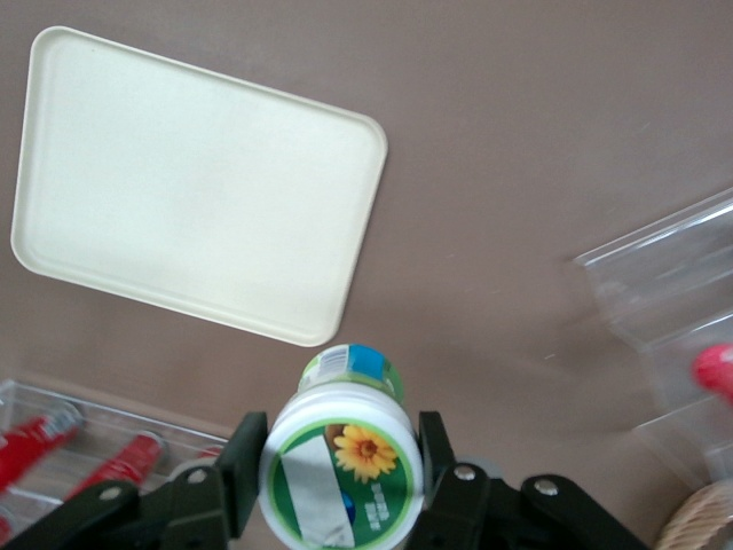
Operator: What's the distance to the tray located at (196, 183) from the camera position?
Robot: Around 490 mm
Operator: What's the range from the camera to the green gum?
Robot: Around 138 mm
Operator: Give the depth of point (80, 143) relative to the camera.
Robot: Around 480 mm
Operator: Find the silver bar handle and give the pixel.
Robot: Silver bar handle not found
